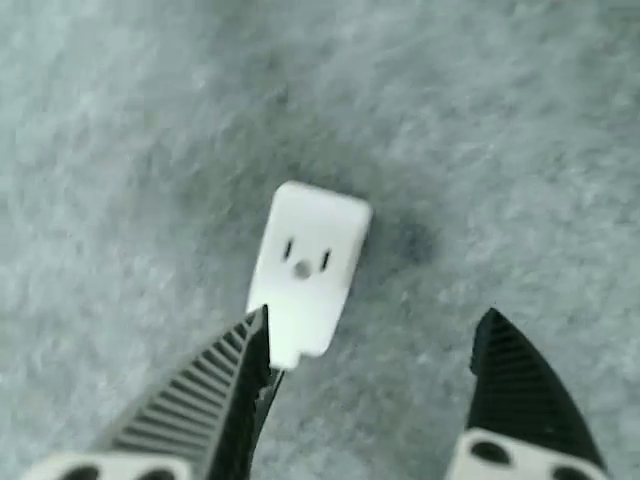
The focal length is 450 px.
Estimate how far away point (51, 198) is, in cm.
18.2
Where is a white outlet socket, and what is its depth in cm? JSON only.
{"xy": [316, 229], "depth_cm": 14.2}
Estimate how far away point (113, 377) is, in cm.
18.7
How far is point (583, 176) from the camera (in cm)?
14.1
